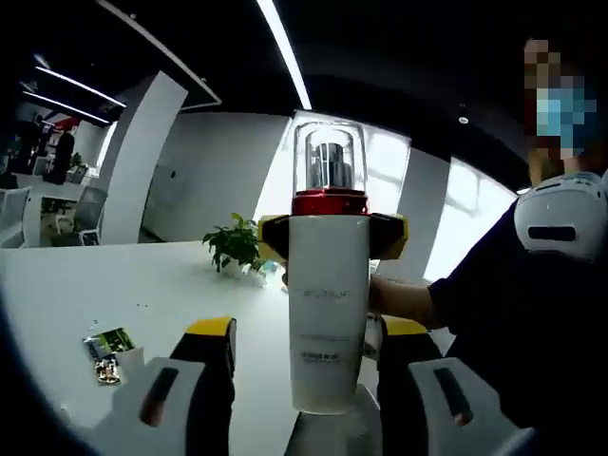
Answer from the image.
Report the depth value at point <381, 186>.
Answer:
I'd say 2463 mm.
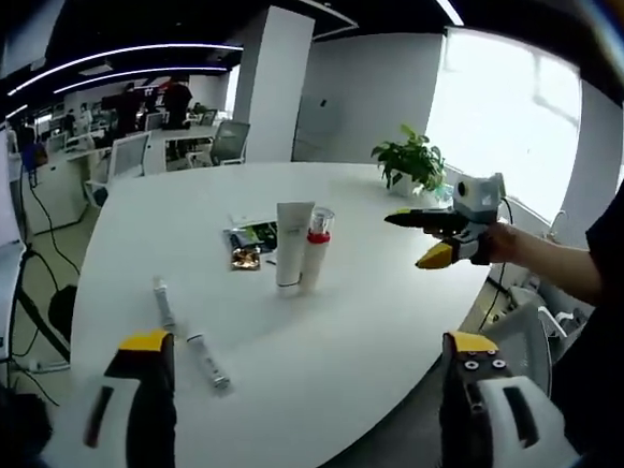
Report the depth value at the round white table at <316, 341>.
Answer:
I'd say 340 mm.
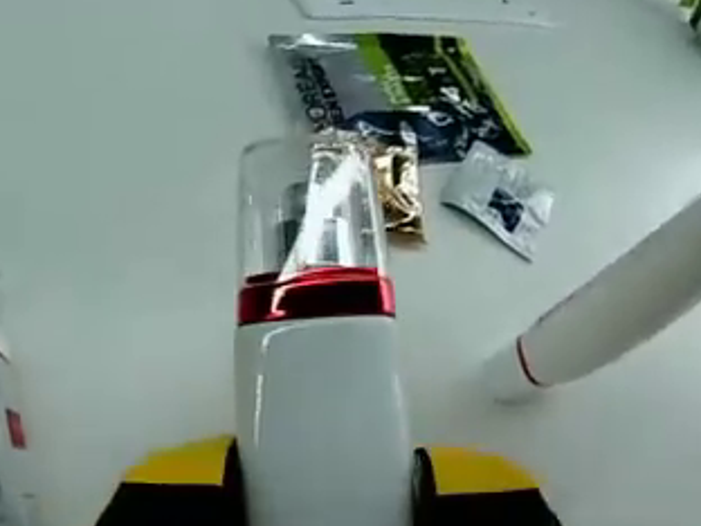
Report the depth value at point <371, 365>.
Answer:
I'd say 99 mm.
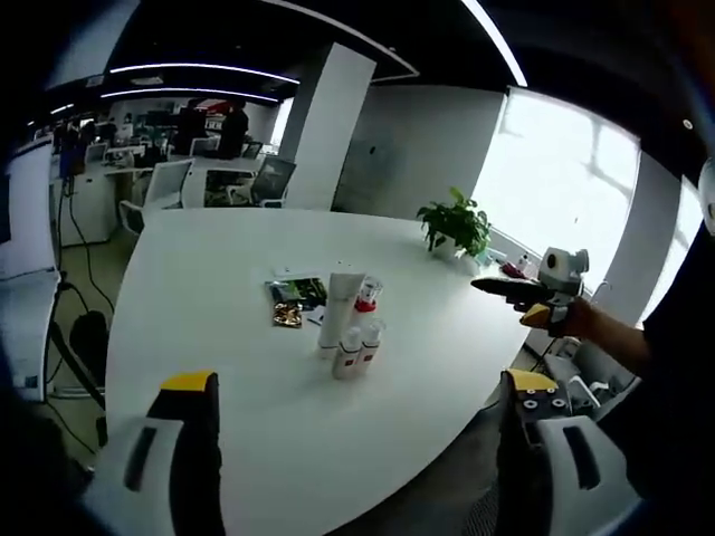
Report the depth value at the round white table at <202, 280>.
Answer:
I'd say 492 mm.
